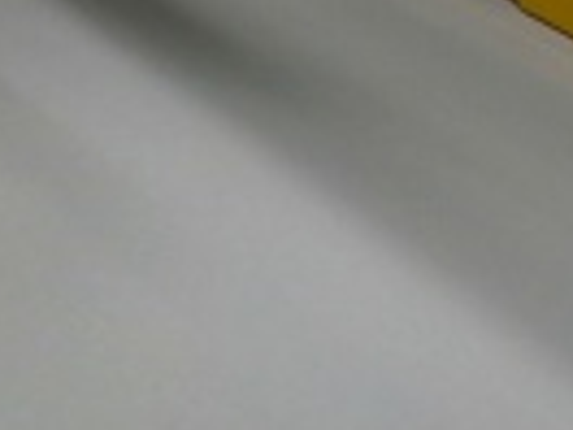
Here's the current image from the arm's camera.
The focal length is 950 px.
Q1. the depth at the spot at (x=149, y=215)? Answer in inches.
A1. 9.6 inches

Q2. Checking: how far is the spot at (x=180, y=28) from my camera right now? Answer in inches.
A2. 12.5 inches

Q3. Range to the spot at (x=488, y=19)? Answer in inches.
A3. 13.5 inches

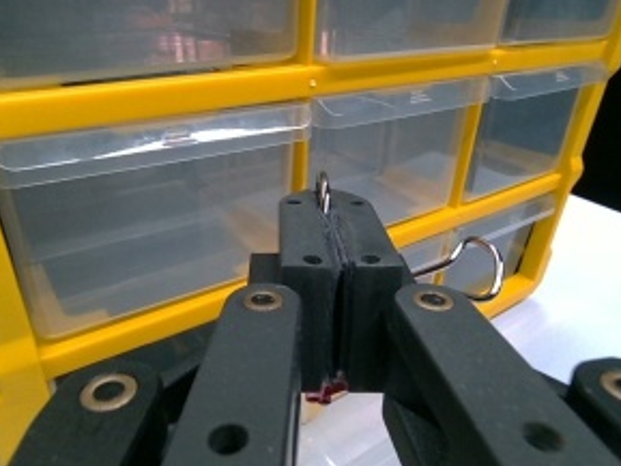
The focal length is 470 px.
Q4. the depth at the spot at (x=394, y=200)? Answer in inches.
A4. 10.4 inches

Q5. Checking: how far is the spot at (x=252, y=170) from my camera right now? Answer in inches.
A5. 7.7 inches

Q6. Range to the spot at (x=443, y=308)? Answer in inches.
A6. 3.0 inches

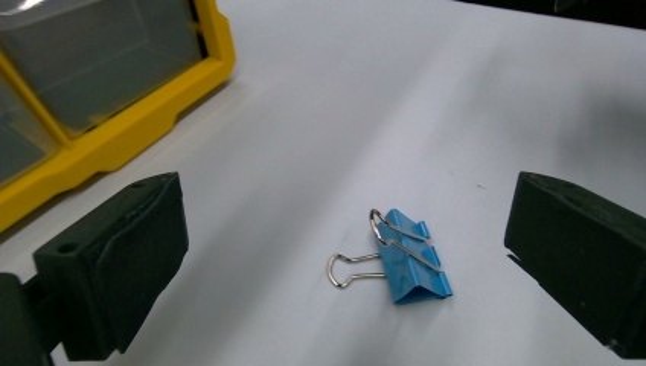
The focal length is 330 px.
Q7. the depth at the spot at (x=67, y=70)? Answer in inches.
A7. 7.1 inches

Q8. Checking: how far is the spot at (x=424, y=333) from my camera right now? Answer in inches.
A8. 5.9 inches

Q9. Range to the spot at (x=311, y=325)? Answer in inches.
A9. 6.0 inches

